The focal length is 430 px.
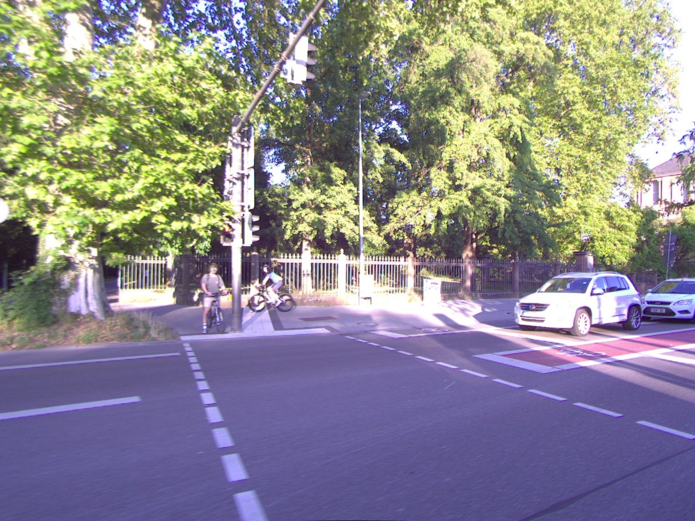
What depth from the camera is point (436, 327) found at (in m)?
12.3

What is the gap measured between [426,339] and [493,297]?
12.9 meters

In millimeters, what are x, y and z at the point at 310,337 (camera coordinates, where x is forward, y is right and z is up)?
(10344, -887, -1786)

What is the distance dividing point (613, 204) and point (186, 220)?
28.5 m

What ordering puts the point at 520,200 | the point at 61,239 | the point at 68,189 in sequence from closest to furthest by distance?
the point at 68,189, the point at 61,239, the point at 520,200

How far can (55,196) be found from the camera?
9316 millimetres

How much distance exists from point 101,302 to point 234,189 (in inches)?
171

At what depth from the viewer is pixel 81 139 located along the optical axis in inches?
323

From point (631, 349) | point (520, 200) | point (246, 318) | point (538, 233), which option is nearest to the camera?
point (631, 349)

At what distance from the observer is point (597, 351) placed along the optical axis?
8.12 meters

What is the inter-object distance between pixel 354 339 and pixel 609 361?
5.18m

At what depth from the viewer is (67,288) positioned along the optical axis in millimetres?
10299

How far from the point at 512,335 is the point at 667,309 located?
712 cm

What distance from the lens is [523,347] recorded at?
337 inches

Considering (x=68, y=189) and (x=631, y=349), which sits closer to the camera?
(x=631, y=349)

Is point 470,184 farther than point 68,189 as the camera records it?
Yes

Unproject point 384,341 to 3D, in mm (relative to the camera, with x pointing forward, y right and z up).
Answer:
(9538, 829, -1756)

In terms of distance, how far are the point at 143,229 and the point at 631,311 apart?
569 inches

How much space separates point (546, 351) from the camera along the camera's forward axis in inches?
325

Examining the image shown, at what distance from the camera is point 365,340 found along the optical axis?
32.2ft

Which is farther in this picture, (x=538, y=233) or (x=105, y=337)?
(x=538, y=233)

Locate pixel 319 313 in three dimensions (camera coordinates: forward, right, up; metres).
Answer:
(14.78, -0.94, -1.77)

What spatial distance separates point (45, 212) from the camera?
1024cm
